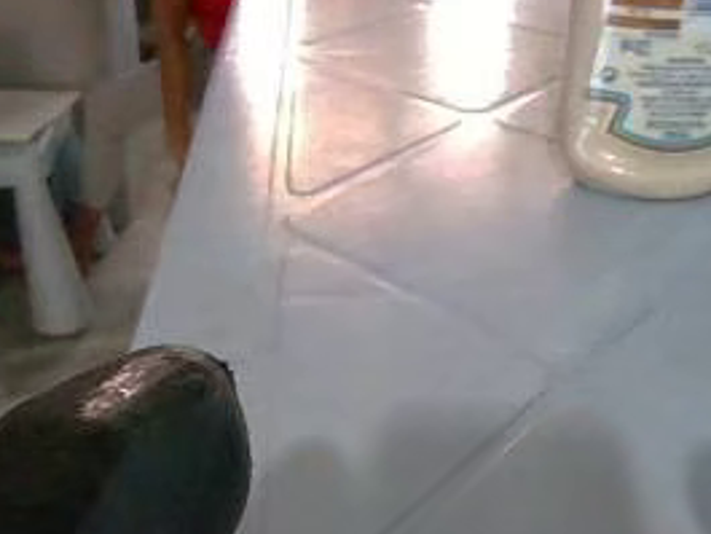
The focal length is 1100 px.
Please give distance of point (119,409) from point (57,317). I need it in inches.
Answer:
58.0 in
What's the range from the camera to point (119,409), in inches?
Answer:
3.3 in
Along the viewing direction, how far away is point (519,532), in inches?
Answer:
7.6 in
